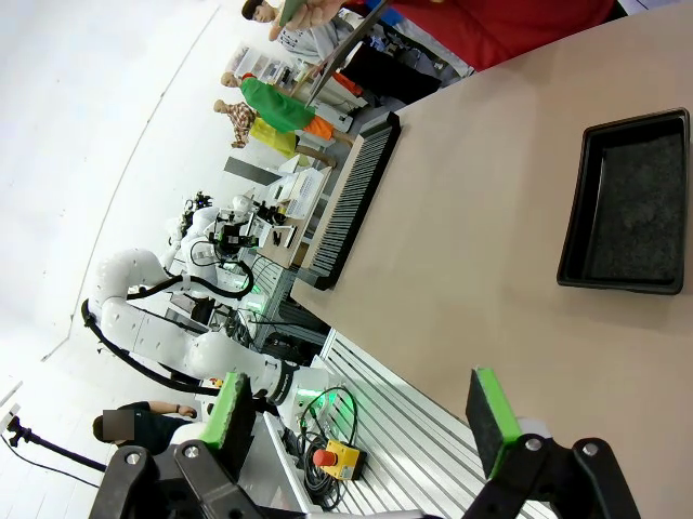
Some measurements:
- Give me the depth of the shallow black tray seen at [628, 205].
(a) 6.0 inches (b) 12.5 inches (c) 26.1 inches
- (b)
- Is point [489, 158] or point [654, 187] the nearer one?
(a) point [654, 187] (b) point [489, 158]
- (a)
- Depth of point [109, 361] from the viewer?
(a) 349.9 inches (b) 47.8 inches (c) 180.3 inches (d) 92.9 inches
- (c)
- Which is the more distant of point [414, 106] and point [266, 167]?
(a) point [414, 106] (b) point [266, 167]
- (b)
- Point [606, 349] and point [487, 36]: which of them is farther from the lens?
(a) point [487, 36] (b) point [606, 349]
- (a)
